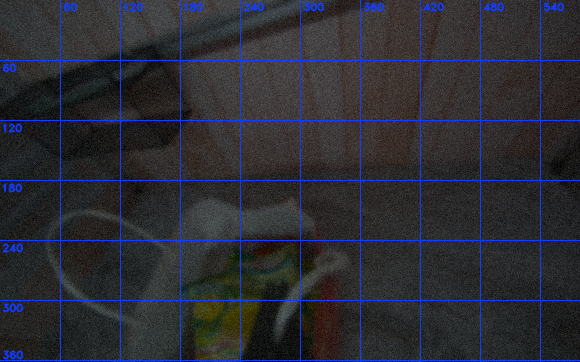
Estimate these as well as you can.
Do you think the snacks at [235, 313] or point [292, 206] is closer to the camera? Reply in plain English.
The snacks at [235, 313], by the look of it.
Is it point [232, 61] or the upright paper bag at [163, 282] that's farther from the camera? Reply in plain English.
Point [232, 61], it's more distant.
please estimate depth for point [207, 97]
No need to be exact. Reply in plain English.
About 48 cm from the camera.
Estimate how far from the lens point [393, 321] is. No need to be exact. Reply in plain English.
Roughly 33 cm.
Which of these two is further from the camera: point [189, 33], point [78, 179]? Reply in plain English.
Point [78, 179], it's more distant.
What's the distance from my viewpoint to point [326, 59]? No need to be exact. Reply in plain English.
It's roughly 37 cm from the lens.
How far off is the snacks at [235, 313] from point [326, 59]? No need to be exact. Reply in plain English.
The distance is about 40 cm.
